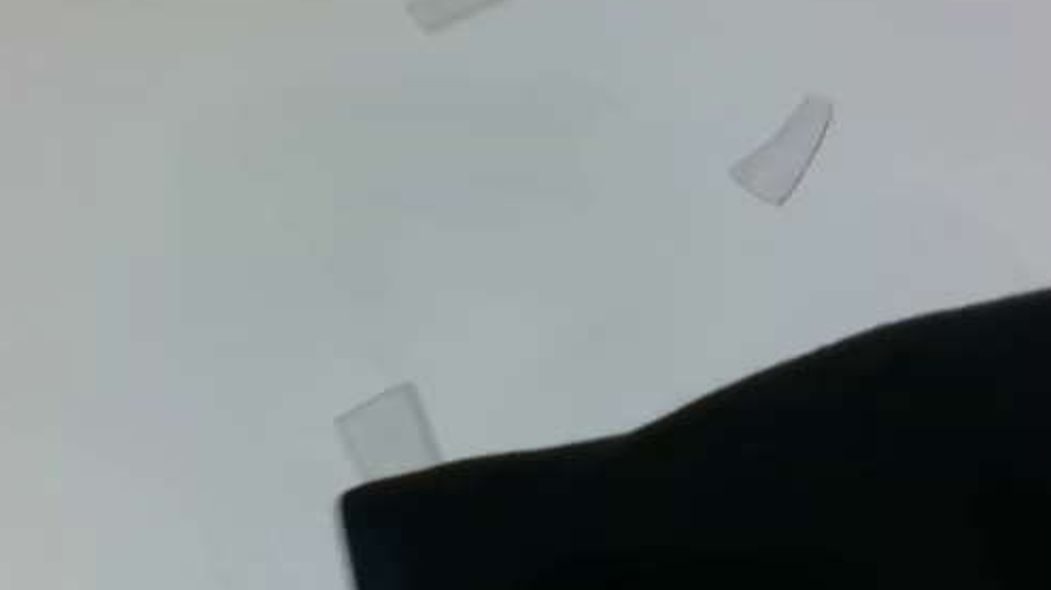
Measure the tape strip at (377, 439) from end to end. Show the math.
Real span ~ 1.7 cm
Edge pixels: (347, 451), (428, 420)
Span in pixels = sqrt((428 - 347)**2 + (451 - 420)**2) = 87 px
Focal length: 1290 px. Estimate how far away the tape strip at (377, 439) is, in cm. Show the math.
Distance = focal length * real span / span in pixels = 1290 * 1.7 / 87 = 25.2 cm
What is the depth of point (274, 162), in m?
0.297
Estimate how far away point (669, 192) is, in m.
0.282
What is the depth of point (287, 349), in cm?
26.8
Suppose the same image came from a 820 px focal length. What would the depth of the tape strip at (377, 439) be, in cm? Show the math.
Distance = focal length * real span / span in pixels = 820 * 1.7 / 87 = 16.0 cm
